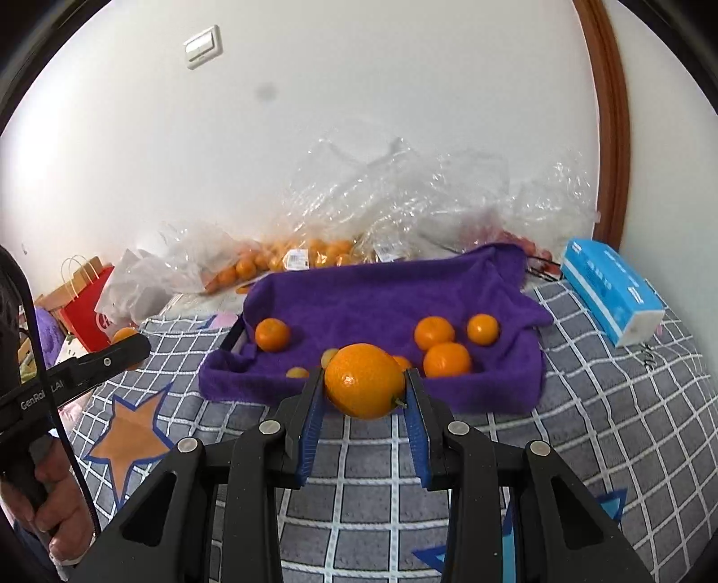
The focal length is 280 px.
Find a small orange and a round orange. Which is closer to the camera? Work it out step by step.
Small orange: at (447, 359), depth ≈ 22.3 cm
Round orange: at (362, 379), depth ≈ 10.1 cm
Compare the depths: 10.1 < 22.3
Closer: round orange
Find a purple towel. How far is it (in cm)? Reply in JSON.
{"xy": [375, 304], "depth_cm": 35.7}
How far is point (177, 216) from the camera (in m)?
0.52
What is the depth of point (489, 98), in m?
0.35
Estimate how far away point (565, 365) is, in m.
0.23
